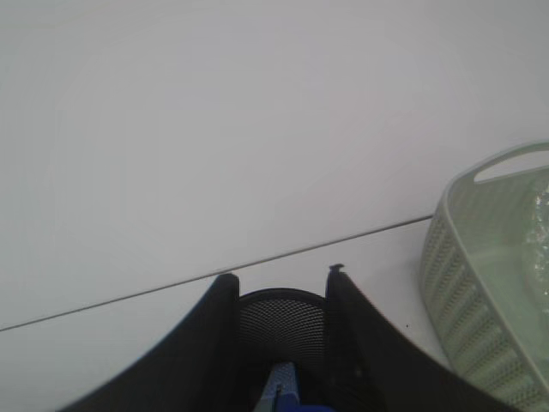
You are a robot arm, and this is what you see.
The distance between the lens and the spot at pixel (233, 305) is 102 mm.
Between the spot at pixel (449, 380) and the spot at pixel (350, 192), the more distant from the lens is the spot at pixel (350, 192).
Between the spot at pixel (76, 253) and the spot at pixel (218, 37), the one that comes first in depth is the spot at pixel (76, 253).
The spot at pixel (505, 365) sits 197 mm from the camera.
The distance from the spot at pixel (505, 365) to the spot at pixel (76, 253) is 264 mm.
